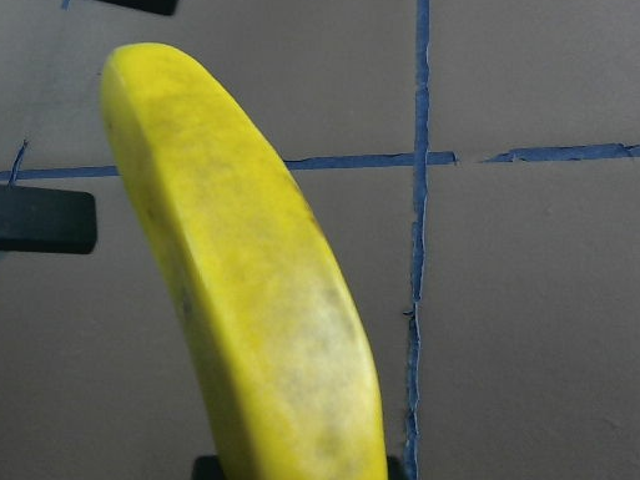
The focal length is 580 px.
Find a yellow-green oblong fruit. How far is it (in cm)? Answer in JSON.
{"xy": [283, 360], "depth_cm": 11.3}
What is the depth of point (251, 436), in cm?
10.9
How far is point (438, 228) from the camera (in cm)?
39.5
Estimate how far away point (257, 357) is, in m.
0.11
